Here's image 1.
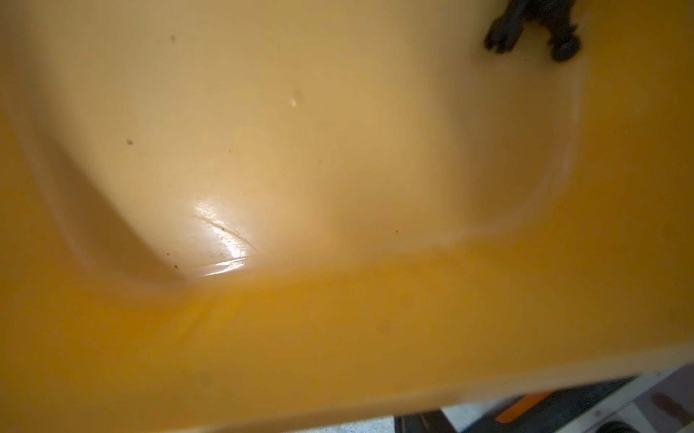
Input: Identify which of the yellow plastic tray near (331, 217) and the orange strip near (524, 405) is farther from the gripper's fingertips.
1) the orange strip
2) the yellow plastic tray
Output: 1)
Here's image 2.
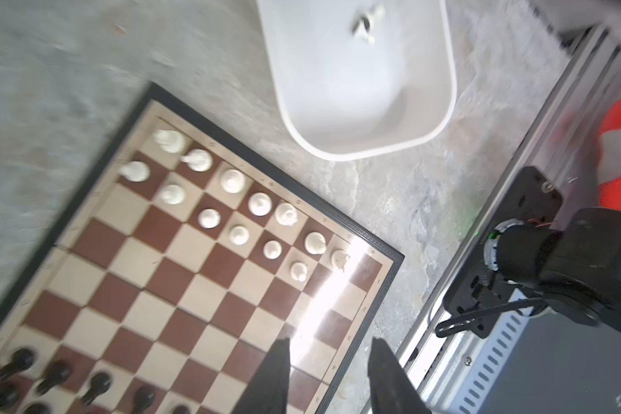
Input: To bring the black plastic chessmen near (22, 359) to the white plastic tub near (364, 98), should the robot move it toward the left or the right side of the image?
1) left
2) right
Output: 2)
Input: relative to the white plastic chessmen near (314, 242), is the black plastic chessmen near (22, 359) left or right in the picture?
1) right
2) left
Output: 2)
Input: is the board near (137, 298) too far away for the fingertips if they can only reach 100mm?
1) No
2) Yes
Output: 2)
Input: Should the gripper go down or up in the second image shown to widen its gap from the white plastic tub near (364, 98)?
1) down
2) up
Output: 1)
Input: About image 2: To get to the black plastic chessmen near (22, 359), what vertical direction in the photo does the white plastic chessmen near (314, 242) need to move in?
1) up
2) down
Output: 2)
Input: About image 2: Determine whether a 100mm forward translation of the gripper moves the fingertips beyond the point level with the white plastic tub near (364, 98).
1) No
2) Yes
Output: 1)
